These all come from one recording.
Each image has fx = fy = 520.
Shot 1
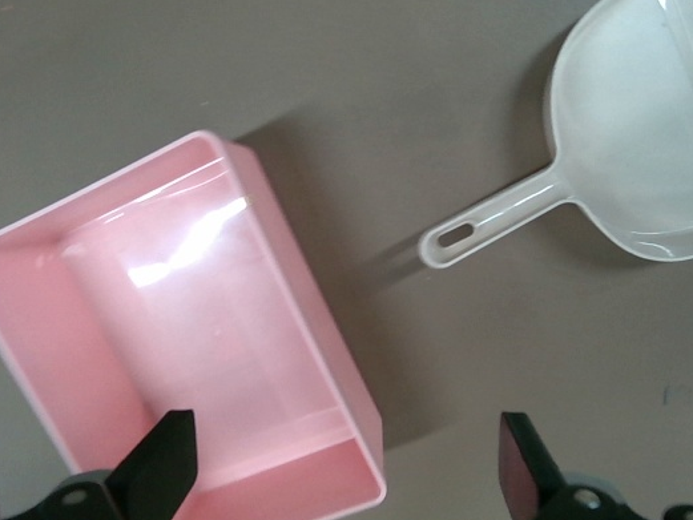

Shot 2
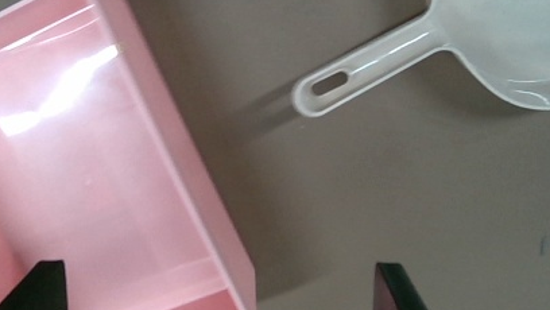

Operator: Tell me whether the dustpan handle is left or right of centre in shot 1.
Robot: Right
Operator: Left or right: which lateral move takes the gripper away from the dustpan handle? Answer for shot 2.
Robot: Left
